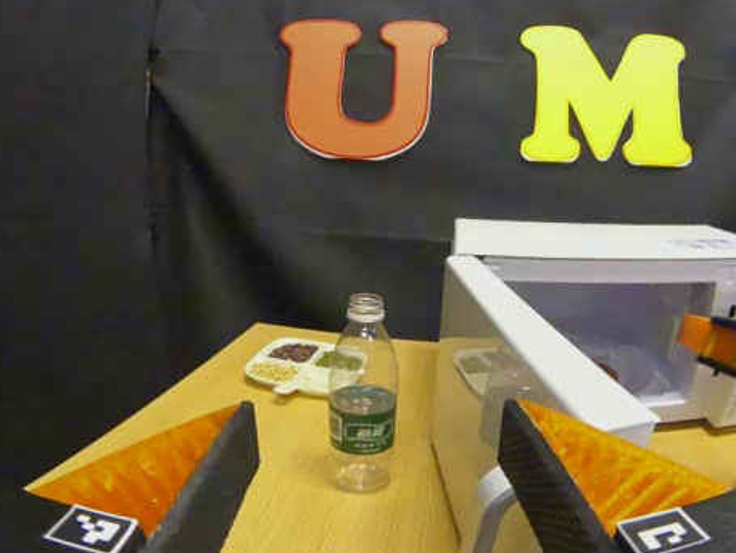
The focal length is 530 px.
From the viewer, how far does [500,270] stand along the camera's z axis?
0.458 metres

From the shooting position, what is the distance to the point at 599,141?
2.676 feet

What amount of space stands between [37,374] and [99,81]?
555 millimetres

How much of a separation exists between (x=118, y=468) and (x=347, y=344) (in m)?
0.299

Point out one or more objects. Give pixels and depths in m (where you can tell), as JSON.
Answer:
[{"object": "clear water bottle", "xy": [364, 394]}, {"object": "open door", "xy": [538, 370], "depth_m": 0.223}, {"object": "microwave", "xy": [645, 258], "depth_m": 0.443}]

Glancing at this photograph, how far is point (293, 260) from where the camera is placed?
0.904 meters

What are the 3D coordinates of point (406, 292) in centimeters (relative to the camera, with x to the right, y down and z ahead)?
(6.7, 3.3, 89.7)

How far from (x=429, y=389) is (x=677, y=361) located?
31.2cm

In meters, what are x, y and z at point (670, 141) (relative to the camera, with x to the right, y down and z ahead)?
(0.555, -0.258, 0.792)

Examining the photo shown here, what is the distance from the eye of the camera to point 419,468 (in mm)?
481

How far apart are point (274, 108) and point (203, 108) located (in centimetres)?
13.1

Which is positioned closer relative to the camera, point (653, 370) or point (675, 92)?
point (653, 370)

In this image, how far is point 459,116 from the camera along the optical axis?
0.833 meters

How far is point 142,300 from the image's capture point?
2.866 ft

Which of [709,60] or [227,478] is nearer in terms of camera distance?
[227,478]

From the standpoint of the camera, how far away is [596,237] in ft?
1.817

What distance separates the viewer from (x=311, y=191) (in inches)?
34.45

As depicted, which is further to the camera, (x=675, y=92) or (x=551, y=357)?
(x=675, y=92)
